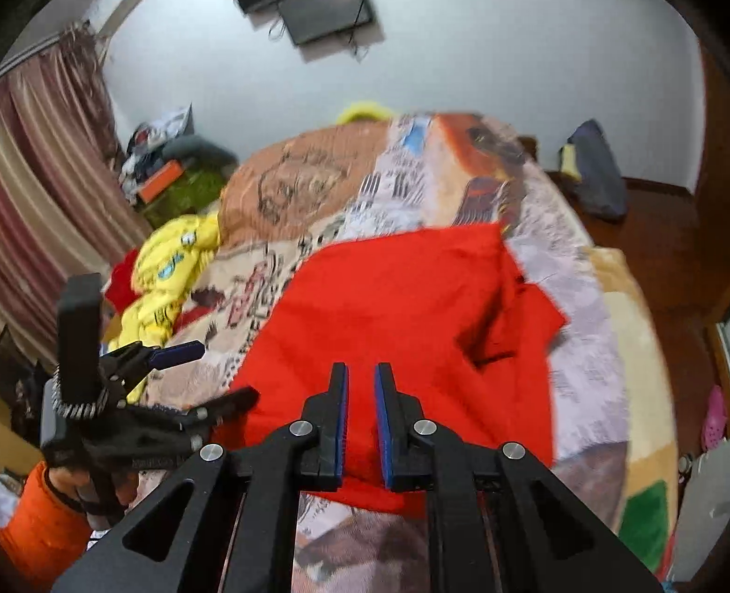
From where this photo was taken, how far away is the point at (191, 107) (inches)?
=> Around 49.3 inches.
Estimate the distance between the camera and the red garment at (389, 320). [inches]
=> Around 8.7 inches.
